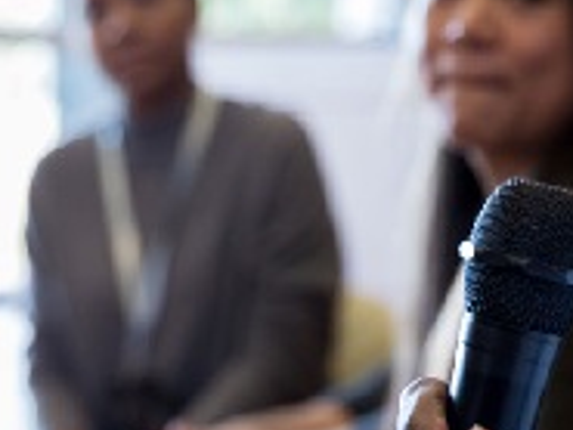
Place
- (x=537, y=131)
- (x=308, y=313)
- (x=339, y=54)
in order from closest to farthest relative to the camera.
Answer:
1. (x=537, y=131)
2. (x=308, y=313)
3. (x=339, y=54)

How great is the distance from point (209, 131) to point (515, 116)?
1.40 m

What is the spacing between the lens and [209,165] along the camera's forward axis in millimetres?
3899

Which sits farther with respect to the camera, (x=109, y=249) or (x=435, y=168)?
(x=109, y=249)

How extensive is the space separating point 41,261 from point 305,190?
0.42m

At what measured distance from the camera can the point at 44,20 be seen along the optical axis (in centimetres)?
664

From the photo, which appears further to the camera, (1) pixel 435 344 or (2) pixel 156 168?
(2) pixel 156 168

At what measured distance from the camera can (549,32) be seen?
8.40 ft

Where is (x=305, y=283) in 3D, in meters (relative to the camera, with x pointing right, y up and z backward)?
(0.03, -0.10, -3.84)

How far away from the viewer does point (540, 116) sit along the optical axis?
2.54 meters

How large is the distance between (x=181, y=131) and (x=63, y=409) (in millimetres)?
455

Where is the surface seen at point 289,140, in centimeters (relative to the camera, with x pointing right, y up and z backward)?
(0, 11, -393)

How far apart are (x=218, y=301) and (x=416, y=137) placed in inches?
109

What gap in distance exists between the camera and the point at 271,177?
389 centimetres

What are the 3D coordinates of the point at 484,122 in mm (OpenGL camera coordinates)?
(196, 92, -2580)

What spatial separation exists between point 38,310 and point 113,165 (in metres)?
0.25

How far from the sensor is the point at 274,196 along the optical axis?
3888mm

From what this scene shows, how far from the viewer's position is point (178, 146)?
154 inches

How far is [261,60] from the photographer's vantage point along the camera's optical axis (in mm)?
6591

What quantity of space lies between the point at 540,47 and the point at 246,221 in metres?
1.36

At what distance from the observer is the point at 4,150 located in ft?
21.7

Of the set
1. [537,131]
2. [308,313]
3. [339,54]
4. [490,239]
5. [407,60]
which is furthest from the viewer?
[339,54]

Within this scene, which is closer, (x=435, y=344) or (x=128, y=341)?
(x=435, y=344)
